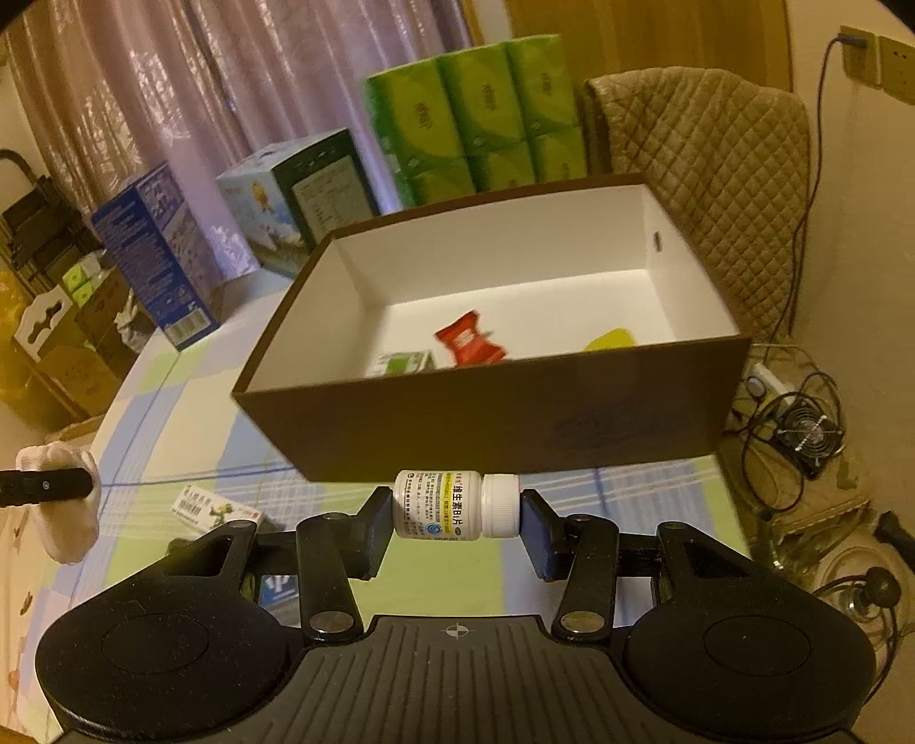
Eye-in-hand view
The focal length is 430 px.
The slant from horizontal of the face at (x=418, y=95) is 87°.
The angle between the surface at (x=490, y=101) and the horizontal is 87°.
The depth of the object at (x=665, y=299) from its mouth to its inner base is 11.5cm.
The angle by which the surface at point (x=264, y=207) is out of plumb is 1°.
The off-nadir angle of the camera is 47°.
